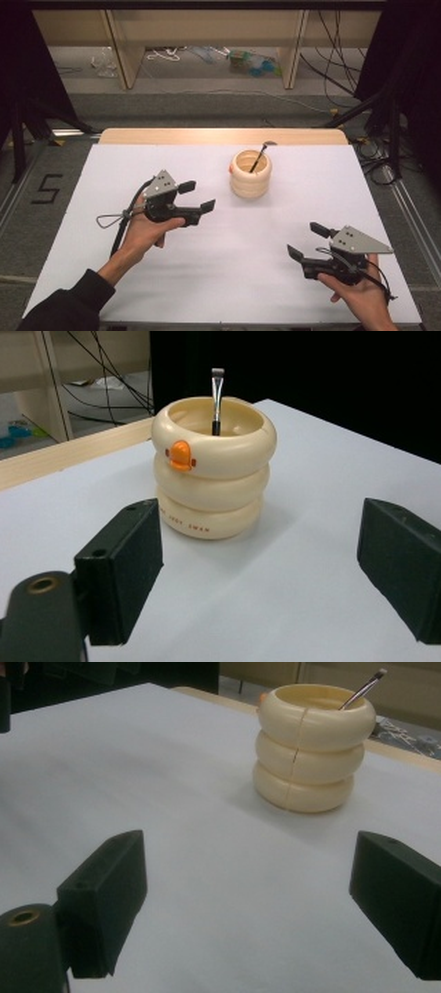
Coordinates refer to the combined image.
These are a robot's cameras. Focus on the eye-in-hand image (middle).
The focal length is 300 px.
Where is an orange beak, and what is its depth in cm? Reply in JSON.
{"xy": [181, 455], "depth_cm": 21.2}
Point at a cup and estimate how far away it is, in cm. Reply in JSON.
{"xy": [214, 469], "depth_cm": 21.8}
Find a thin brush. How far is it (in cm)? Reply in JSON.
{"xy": [217, 399], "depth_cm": 26.8}
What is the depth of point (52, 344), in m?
1.37
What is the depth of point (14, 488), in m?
0.29
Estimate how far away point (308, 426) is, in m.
0.51
